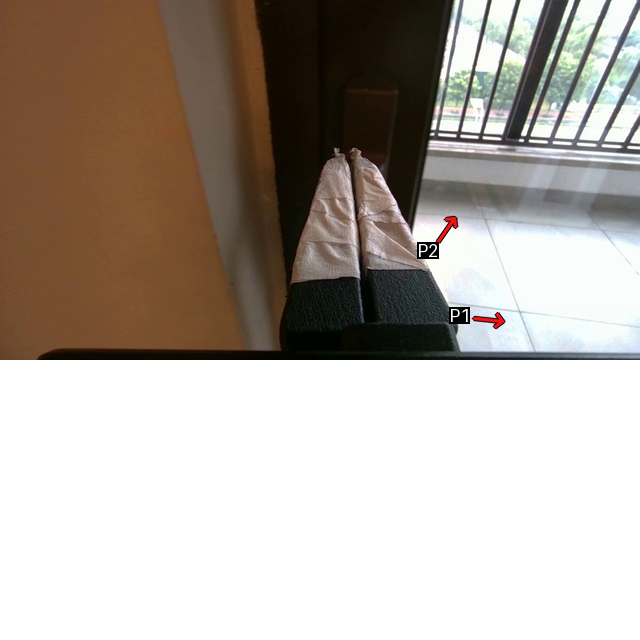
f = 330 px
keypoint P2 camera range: 1.82 m.
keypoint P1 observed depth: 1.31 m.
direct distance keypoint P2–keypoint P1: 0.63 m.
